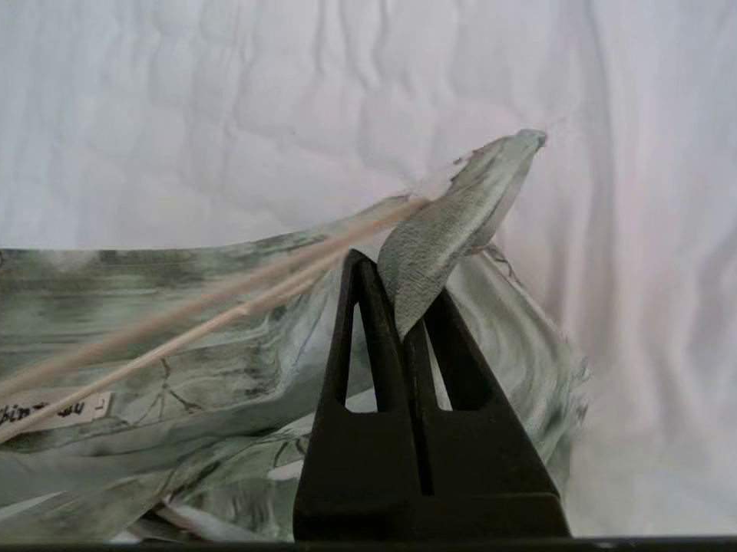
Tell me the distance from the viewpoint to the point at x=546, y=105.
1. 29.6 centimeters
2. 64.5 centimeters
1
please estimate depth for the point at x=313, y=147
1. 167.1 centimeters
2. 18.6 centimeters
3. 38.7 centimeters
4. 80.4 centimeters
3
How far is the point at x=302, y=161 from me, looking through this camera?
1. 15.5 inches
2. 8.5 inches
1
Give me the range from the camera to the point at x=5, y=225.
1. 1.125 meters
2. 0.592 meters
2
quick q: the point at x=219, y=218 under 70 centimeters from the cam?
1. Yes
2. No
1
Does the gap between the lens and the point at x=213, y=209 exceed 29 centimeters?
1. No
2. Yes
2
